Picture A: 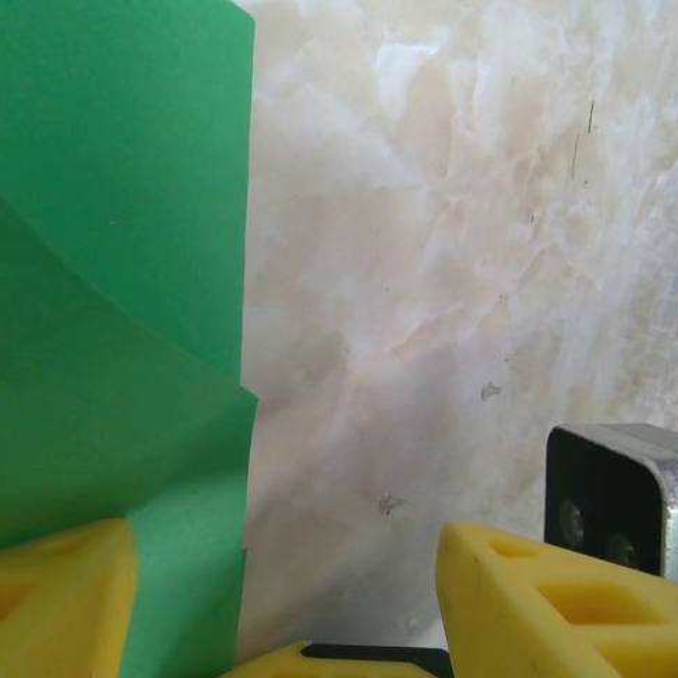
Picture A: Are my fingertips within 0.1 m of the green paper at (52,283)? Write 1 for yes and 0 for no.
1
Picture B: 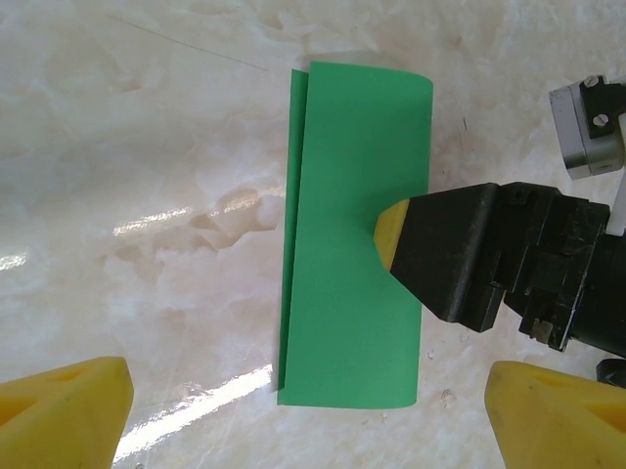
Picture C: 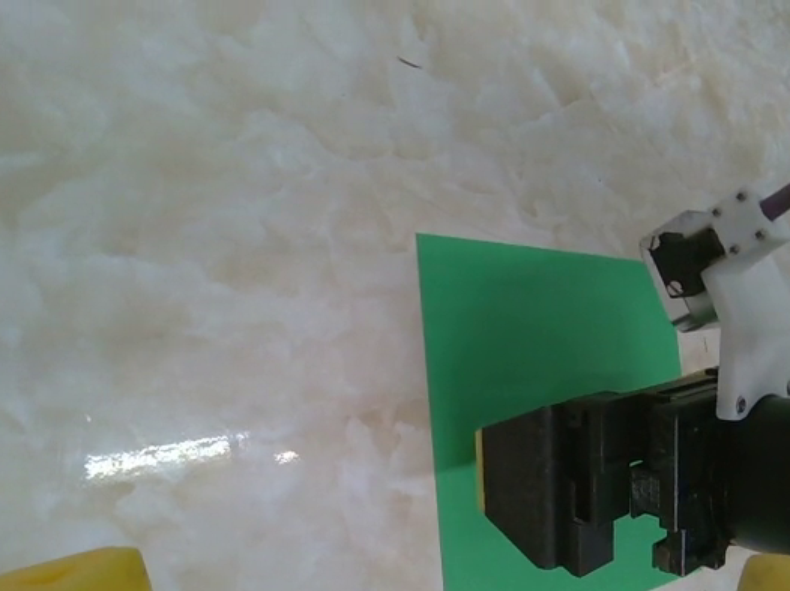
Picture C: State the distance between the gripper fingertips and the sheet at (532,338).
Roughly 0.216 m.
